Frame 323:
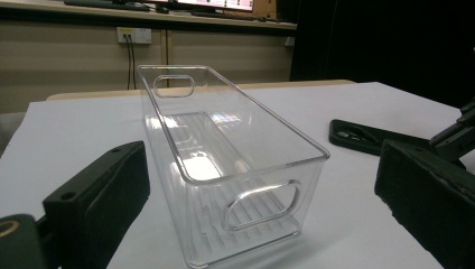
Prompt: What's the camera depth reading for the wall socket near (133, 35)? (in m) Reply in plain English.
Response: The camera sees the wall socket near (133, 35) at a depth of 1.309m.

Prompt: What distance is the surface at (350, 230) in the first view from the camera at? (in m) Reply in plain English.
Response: The photo places the surface at (350, 230) in the first view at a depth of 0.202m.

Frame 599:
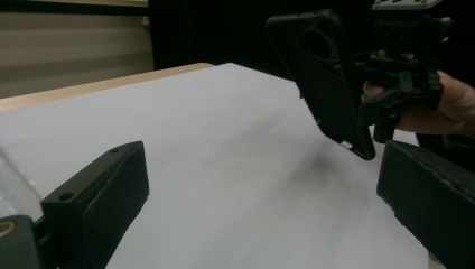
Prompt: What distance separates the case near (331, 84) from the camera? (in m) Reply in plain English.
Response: The range from the camera to the case near (331, 84) is 0.218m.

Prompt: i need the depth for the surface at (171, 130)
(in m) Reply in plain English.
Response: The camera is separated from the surface at (171, 130) by 0.341m.

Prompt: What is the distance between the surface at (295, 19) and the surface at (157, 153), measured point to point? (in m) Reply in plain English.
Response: The surface at (157, 153) lies at a distance from the surface at (295, 19) of about 0.206m.

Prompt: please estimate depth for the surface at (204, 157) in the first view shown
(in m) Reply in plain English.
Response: The z-distance from the camera to the surface at (204, 157) in the first view shown is 0.274m.

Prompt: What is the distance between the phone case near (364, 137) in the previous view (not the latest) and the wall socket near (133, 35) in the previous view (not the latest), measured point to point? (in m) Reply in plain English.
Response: A string stretched from the phone case near (364, 137) in the previous view (not the latest) to the wall socket near (133, 35) in the previous view (not the latest) would measure 1.337m.

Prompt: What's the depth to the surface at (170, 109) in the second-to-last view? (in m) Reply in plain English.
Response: From the lens, the surface at (170, 109) in the second-to-last view is about 0.359m away.

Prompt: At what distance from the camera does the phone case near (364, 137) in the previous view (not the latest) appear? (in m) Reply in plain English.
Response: The camera sees the phone case near (364, 137) in the previous view (not the latest) at a depth of 0.344m.

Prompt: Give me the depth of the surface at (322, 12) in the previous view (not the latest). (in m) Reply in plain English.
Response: The surface at (322, 12) in the previous view (not the latest) appears at a camera distance of 1.398m.

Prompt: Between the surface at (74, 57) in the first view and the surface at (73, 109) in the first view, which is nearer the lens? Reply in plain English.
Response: Of the surface at (73, 109) in the first view and the surface at (74, 57) in the first view, the camera is closer to the surface at (73, 109) in the first view.

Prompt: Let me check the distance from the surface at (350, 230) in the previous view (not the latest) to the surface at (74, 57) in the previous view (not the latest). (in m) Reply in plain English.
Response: The real-world distance between the surface at (350, 230) in the previous view (not the latest) and the surface at (74, 57) in the previous view (not the latest) is approximately 1.474m.

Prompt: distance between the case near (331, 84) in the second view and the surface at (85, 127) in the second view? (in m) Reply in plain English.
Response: The distance from the case near (331, 84) in the second view to the surface at (85, 127) in the second view is 0.308m.

